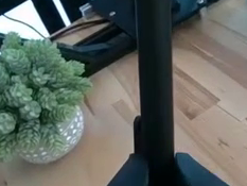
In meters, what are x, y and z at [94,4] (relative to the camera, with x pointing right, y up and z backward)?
(-0.052, 0.162, -0.647)

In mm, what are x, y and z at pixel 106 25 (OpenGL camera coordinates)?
(-27, 110, -574)

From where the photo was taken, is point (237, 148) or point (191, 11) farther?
point (191, 11)

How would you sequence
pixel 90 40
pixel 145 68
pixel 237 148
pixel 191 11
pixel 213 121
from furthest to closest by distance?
1. pixel 90 40
2. pixel 191 11
3. pixel 213 121
4. pixel 237 148
5. pixel 145 68

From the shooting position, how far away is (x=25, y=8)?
2.737ft

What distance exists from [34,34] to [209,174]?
2.221ft

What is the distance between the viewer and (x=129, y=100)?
0.456m

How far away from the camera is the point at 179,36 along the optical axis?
20.73 inches

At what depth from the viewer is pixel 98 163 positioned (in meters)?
0.393

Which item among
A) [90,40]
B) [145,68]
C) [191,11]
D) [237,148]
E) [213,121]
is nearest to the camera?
[145,68]

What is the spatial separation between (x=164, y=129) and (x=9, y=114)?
265 millimetres

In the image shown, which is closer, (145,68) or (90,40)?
(145,68)

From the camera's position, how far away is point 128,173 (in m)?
0.089

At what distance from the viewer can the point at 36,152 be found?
385 millimetres

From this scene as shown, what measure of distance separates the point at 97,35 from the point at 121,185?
50.1 centimetres

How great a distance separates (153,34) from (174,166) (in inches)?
1.45

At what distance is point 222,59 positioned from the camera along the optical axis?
1.491ft

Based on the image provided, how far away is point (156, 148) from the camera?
96 mm

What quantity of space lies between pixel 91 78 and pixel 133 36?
0.290 feet

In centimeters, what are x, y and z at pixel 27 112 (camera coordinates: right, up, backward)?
(-9.3, -1.9, -33.3)

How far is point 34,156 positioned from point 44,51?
121mm

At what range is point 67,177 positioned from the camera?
39.0 cm

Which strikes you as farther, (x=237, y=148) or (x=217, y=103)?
(x=217, y=103)
